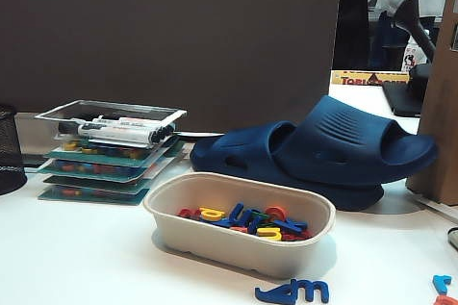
how long the blue slipper near (344, 145) in real life
=> 146 millimetres
the blue slipper near (344, 145) how wide
=> 94 millimetres
